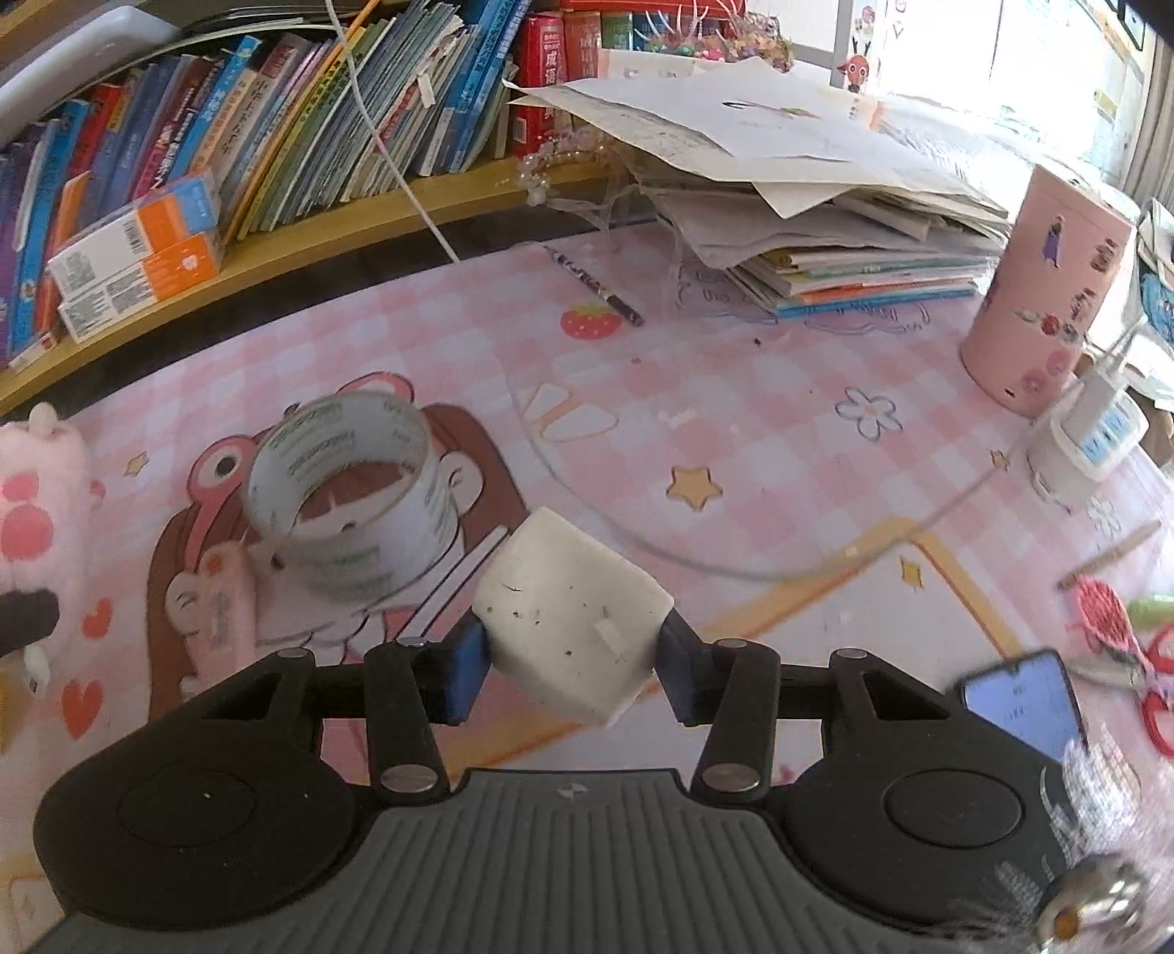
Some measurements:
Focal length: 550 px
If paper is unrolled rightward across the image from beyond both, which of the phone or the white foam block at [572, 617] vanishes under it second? the phone
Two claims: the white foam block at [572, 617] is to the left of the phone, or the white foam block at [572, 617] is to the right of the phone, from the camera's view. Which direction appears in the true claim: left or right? left
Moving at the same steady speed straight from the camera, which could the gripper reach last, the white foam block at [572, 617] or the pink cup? the pink cup
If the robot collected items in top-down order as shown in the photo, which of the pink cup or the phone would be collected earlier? the pink cup
